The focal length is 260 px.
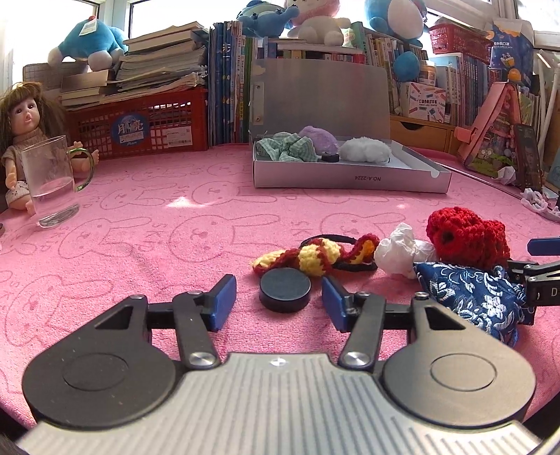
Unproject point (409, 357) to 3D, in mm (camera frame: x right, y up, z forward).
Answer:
(34, -36, 56)

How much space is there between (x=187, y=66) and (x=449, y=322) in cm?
57.9

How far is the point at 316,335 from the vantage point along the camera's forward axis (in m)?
0.14

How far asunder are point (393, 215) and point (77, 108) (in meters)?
0.70

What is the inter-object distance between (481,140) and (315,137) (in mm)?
420

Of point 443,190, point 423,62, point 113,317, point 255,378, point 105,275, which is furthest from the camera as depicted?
point 423,62

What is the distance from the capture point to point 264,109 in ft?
1.73

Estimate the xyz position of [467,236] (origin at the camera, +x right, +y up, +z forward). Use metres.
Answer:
(0.127, -0.011, 0.144)

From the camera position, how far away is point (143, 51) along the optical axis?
0.43 meters

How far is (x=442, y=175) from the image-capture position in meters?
0.33

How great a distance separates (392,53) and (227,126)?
0.47 meters

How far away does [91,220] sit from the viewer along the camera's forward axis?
0.25 meters

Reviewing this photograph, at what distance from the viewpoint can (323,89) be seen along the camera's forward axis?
52.5 cm

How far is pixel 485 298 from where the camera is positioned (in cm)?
11.5

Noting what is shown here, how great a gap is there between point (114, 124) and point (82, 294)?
0.51m

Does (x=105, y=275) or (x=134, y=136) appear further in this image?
(x=134, y=136)

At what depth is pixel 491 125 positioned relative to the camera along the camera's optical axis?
0.43 m

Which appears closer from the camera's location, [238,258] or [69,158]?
[238,258]

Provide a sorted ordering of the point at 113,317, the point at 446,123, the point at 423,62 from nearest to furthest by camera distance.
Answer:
the point at 113,317, the point at 423,62, the point at 446,123

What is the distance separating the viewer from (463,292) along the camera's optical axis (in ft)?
0.40

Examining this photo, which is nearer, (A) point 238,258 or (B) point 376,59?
(A) point 238,258

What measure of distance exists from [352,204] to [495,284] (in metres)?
0.19

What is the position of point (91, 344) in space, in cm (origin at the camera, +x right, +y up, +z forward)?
(-5.4, -3.6, 5.4)
